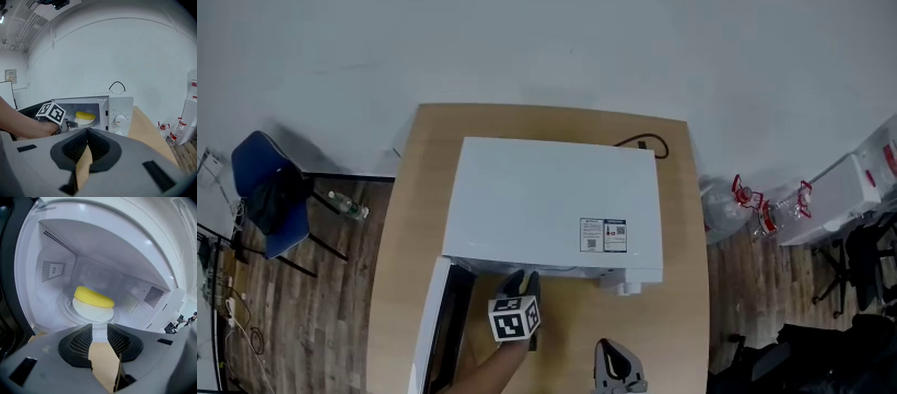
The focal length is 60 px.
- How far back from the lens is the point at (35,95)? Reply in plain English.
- The distance from the camera to the point at (35,95) is 1112 millimeters.
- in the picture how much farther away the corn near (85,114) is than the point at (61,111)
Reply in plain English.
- Behind the point at (61,111), at a greater camera distance, sits the corn near (85,114), by 209 millimeters.
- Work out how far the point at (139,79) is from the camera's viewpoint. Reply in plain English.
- In this image, the depth of the point at (139,79) is roughly 629 millimeters.
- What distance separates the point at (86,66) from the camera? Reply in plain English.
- The point at (86,66) sits 703 millimeters from the camera.
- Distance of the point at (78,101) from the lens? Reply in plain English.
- The point at (78,101) sits 246 millimeters from the camera.
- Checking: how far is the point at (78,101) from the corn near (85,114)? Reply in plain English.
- The real-world distance between the point at (78,101) and the corn near (85,114) is approximately 176 millimeters.
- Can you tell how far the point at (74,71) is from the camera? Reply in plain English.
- The depth of the point at (74,71) is 749 millimeters.
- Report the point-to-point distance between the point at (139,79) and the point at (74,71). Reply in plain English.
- As the crow flies, the point at (139,79) to the point at (74,71) is 859 millimeters.
